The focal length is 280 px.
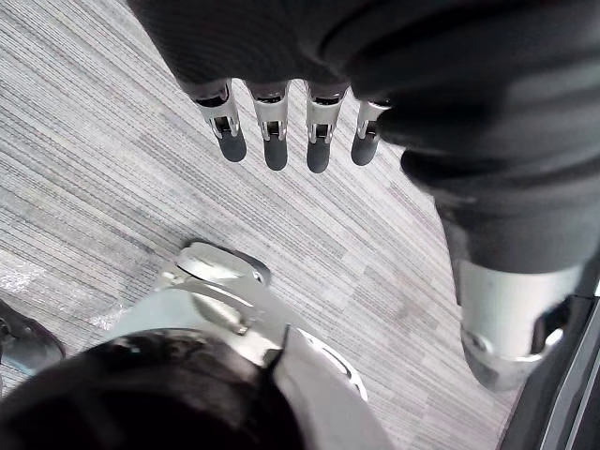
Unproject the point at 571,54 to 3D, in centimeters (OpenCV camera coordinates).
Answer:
(3.9, -2.7, 4.2)

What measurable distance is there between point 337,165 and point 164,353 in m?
0.607

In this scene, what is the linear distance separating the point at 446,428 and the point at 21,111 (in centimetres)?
128.9

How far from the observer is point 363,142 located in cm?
16.4

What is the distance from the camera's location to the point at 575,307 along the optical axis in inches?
45.11

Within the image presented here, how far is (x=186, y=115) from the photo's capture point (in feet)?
1.742

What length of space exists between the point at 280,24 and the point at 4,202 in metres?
0.591

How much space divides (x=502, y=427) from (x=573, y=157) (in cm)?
140.0

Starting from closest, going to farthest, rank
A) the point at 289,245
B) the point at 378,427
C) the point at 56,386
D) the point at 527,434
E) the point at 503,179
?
1. the point at 503,179
2. the point at 56,386
3. the point at 378,427
4. the point at 289,245
5. the point at 527,434

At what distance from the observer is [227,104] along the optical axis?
129 mm

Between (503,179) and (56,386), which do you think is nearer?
(503,179)

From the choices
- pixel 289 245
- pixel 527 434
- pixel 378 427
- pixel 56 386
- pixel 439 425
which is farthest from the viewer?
pixel 527 434

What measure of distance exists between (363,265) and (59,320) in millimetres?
619

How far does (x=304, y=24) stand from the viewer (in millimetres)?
61

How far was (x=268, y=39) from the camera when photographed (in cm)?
7.1

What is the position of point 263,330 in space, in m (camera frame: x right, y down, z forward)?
(-0.031, 0.067, 0.198)

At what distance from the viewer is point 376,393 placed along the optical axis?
0.776 m

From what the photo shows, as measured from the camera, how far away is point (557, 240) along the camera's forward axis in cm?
6.3

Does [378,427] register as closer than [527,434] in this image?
Yes

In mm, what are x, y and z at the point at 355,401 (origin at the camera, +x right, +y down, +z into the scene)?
(27, 96, 164)

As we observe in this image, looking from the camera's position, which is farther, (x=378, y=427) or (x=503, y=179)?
(x=378, y=427)

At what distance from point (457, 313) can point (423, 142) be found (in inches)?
39.58

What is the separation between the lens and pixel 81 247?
478 mm
